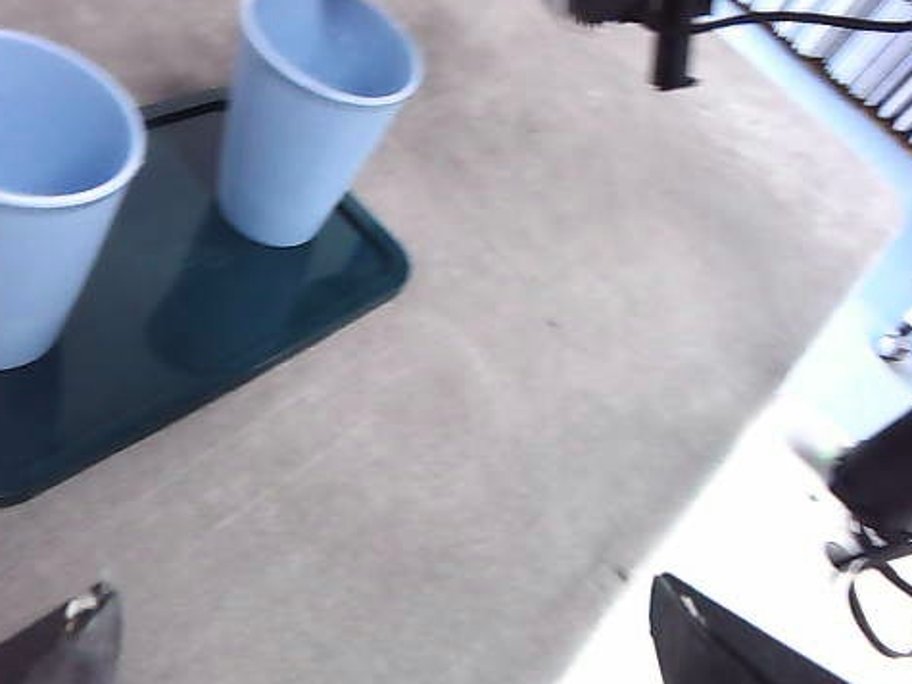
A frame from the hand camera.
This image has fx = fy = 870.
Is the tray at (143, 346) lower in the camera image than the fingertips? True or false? False.
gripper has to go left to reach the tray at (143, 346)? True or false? True.
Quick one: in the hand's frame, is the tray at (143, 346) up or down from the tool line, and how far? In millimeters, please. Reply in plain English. You'd move 44 millimeters down.
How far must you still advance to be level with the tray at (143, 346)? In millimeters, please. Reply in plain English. Roughly 264 millimeters ahead of the tips.
